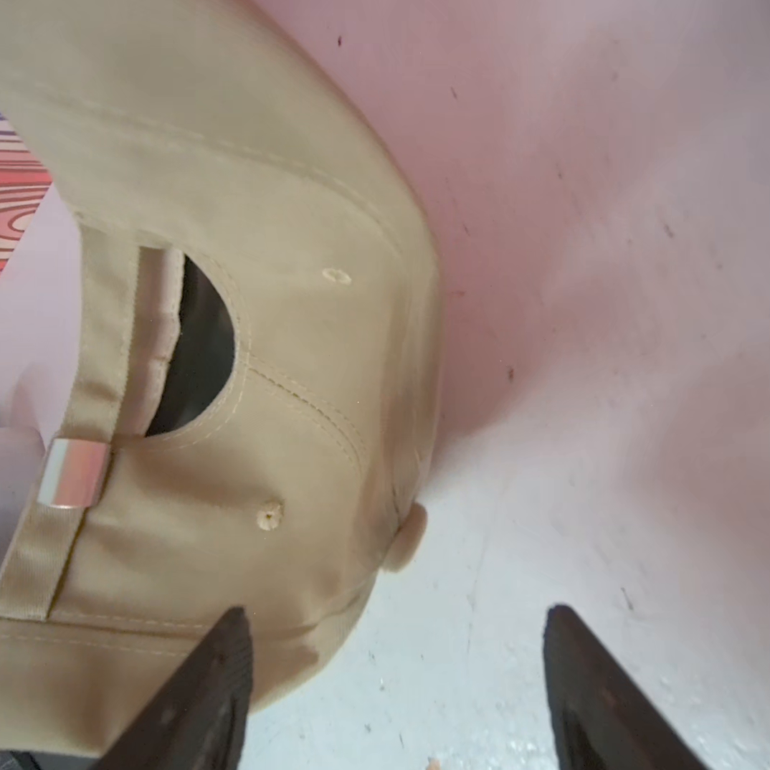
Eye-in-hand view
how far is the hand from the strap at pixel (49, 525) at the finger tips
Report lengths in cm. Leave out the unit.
13.9
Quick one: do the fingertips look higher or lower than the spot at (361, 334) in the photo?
lower
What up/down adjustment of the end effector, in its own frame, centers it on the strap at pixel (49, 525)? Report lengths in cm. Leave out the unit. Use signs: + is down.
3.3
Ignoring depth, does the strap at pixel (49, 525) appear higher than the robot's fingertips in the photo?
yes
